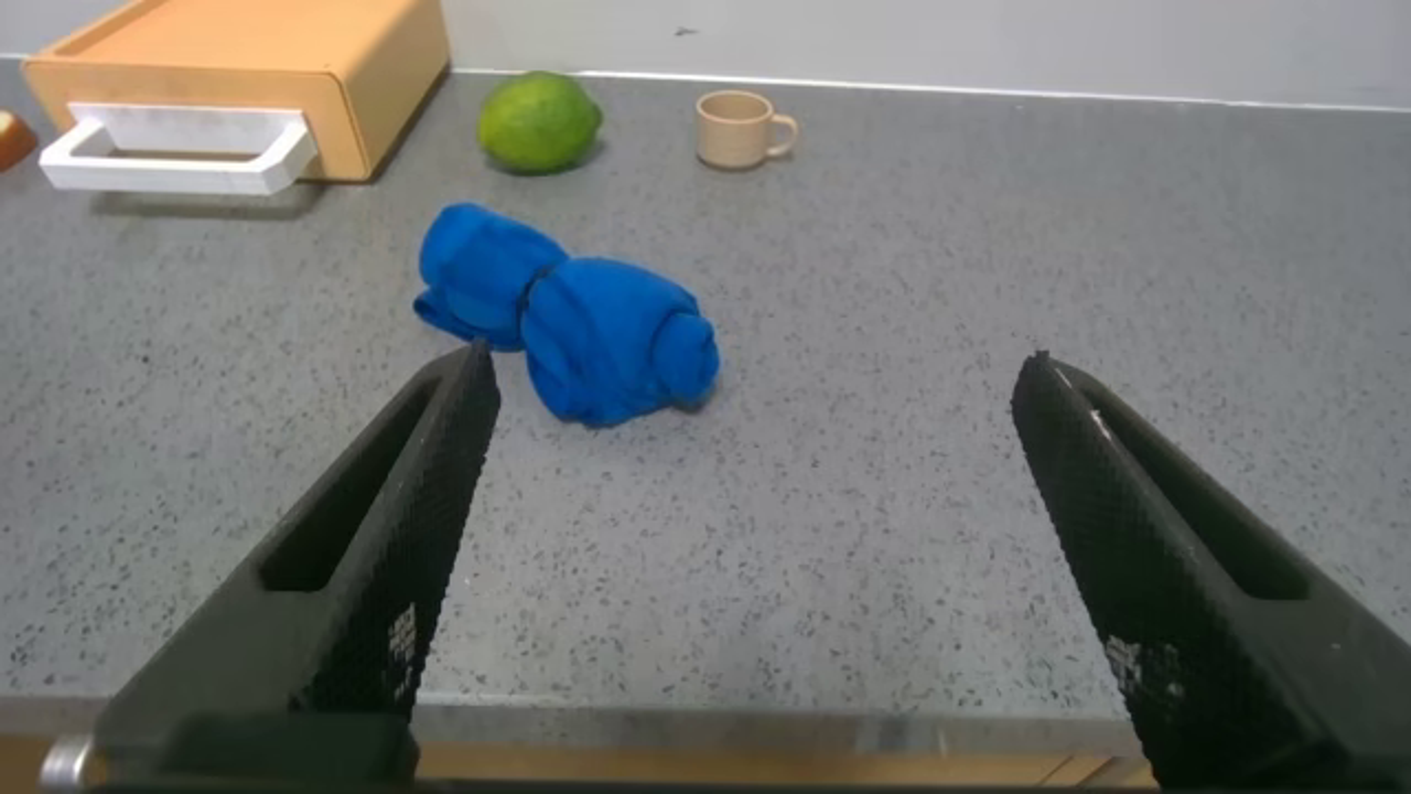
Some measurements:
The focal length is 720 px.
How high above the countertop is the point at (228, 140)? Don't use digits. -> three centimetres
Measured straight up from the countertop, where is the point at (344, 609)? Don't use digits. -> nineteen centimetres
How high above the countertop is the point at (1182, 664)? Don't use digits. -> eighteen centimetres
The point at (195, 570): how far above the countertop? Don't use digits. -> zero centimetres
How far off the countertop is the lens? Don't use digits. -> twenty-five centimetres
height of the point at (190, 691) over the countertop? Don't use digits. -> nineteen centimetres
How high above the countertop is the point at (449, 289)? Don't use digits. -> three centimetres
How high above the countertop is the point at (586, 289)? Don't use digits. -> five centimetres
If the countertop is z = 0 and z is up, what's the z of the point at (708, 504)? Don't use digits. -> zero centimetres
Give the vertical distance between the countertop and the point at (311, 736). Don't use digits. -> nineteen centimetres
